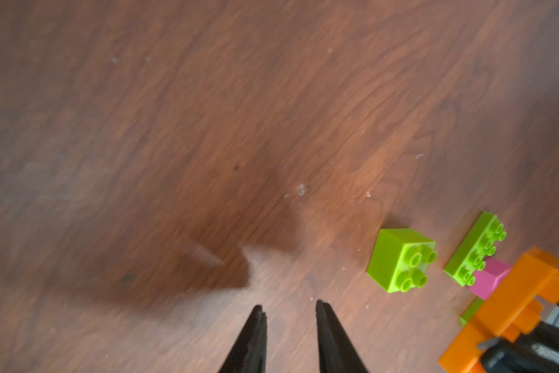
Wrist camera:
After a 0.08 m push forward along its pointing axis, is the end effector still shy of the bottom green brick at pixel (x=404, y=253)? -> nope
